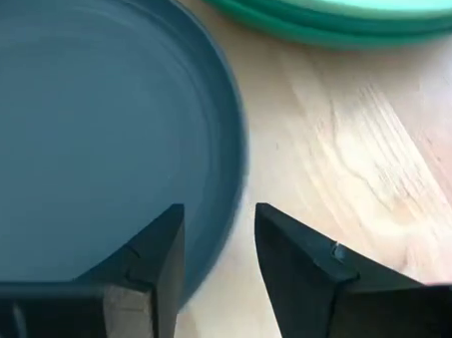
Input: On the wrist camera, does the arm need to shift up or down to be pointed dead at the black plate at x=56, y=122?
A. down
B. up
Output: B
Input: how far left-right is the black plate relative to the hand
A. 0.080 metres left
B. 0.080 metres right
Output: A
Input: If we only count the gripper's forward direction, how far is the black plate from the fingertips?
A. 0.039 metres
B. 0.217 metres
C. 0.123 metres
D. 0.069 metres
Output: D
